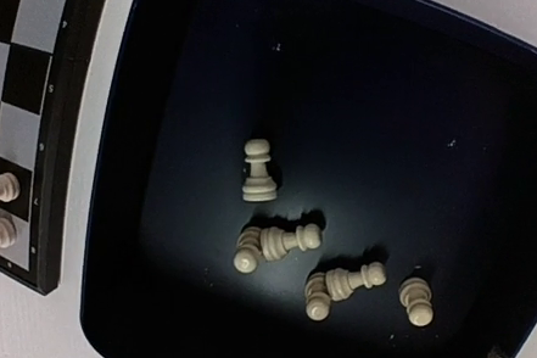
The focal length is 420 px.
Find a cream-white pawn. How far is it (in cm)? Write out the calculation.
Location: (341, 281)
Edge pixels: (326, 287), (385, 275)
Apparent size = sqrt((385 - 326)^2 + (287 - 275)^2) = 60 px
Actual size: about 2.8 cm
Depth = focal length * actual size / apparent size = 420 * 2.8 / 60 = 19.6 cm
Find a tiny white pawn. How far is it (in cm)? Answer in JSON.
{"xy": [414, 290], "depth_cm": 19.5}
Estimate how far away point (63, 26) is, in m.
0.174
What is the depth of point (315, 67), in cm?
18.4
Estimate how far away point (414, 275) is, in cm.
20.2
